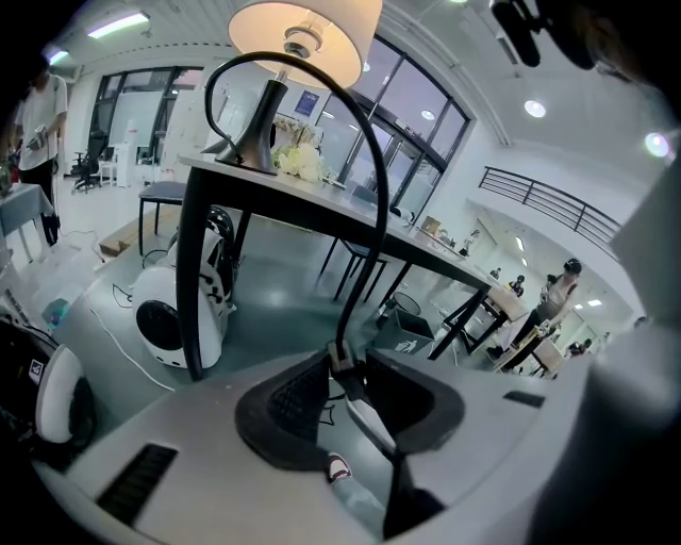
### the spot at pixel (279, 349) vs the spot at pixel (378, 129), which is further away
the spot at pixel (378, 129)

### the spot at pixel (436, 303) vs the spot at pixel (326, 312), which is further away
the spot at pixel (436, 303)

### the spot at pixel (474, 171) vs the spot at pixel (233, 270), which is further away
the spot at pixel (474, 171)

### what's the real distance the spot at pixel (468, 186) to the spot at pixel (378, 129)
~10 feet

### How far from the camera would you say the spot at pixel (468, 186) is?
~12 feet

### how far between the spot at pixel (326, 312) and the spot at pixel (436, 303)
~6 feet

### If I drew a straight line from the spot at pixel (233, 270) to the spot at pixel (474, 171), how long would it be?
~19 feet

